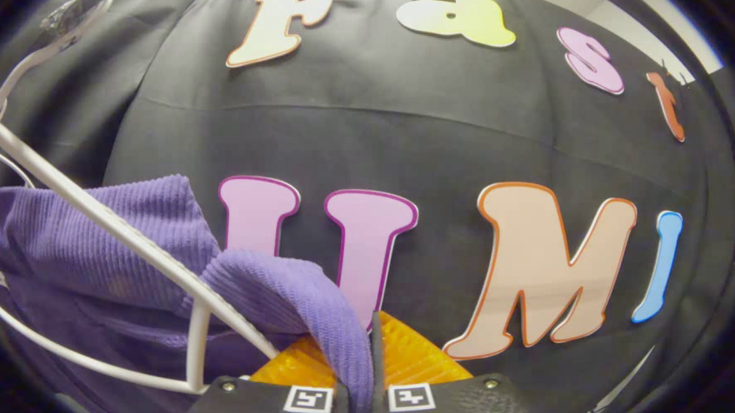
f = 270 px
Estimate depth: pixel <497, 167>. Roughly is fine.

~0.33 meters

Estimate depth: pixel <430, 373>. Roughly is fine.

~0.08 meters

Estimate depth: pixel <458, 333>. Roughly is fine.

~0.32 meters

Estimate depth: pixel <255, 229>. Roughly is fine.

~0.38 meters

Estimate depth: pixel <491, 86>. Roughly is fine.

~0.35 meters

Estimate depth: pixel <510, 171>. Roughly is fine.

~0.33 meters

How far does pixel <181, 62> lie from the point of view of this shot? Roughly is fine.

~0.41 meters

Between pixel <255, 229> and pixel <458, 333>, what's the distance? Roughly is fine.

~0.35 meters

